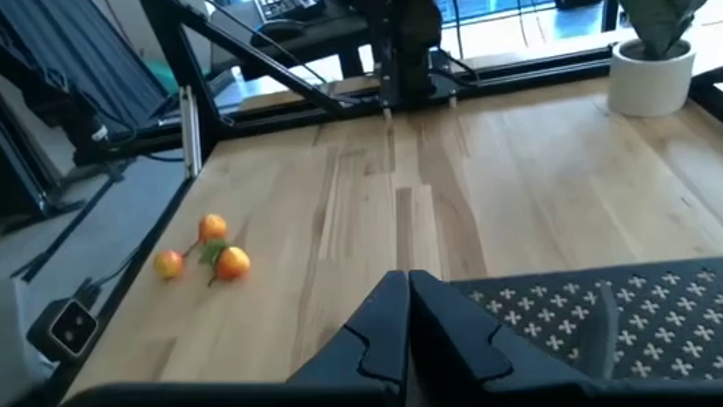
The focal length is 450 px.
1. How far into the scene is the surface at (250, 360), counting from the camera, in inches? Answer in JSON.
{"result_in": 15.7}
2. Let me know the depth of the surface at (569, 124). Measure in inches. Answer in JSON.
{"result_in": 23.6}
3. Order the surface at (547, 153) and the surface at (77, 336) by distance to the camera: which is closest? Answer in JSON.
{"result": "surface at (77, 336)"}
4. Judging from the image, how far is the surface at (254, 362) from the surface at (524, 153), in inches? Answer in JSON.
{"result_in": 16.0}
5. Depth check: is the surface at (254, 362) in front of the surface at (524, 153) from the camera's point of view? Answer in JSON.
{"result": true}
